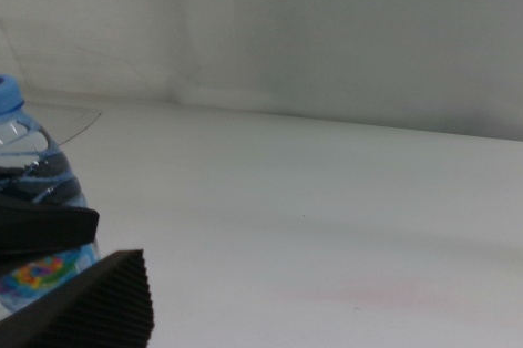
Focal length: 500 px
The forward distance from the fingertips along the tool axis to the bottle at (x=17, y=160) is 15 centimeters.
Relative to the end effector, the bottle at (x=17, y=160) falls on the left.
